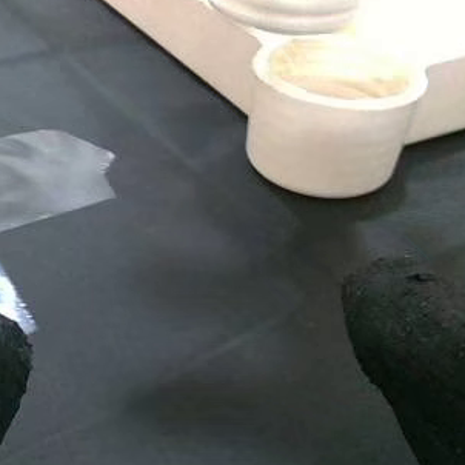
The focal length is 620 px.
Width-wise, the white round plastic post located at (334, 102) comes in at 5.4 cm.
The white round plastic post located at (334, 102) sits 19.7 cm from the camera.
